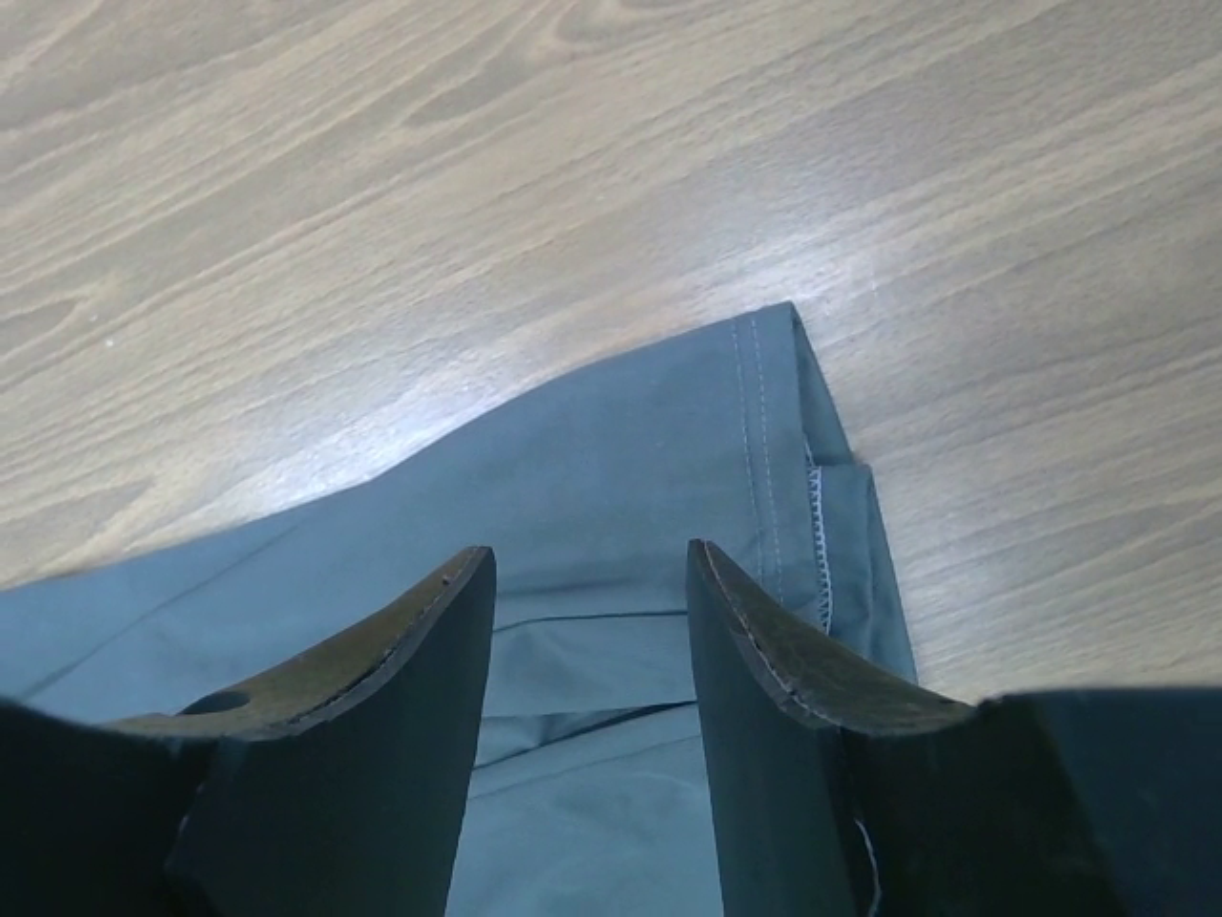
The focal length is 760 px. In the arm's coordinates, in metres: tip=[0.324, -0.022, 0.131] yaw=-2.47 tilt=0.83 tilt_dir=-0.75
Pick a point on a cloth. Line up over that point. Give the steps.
Cloth: pixel (701, 434)
Where the gripper would land: (650, 505)
Gap right in the image ≈ 0.017 m
Gap up in the image ≈ 0.023 m
Image right, in the arm's axes = (cos(yaw), sin(yaw)) = (cos(-2.47), sin(-2.47)) = (-0.783, -0.622)
Image up, in the arm's axes = (-sin(yaw), cos(yaw)) = (0.622, -0.783)
Move = gap right * image right + gap up * image up = 0.017 * (-0.783, -0.622) + 0.023 * (0.622, -0.783) = (0.001, -0.029) m
Target = tip + move = (0.324, -0.022) + (0.001, -0.029) = (0.325, -0.051) m
Length of the move = sqrt(0.001^2 + (-0.029)^2) = 0.029 m
Lined up to begin with (within 0.02 m)? 0.029 >= 0.02, so no
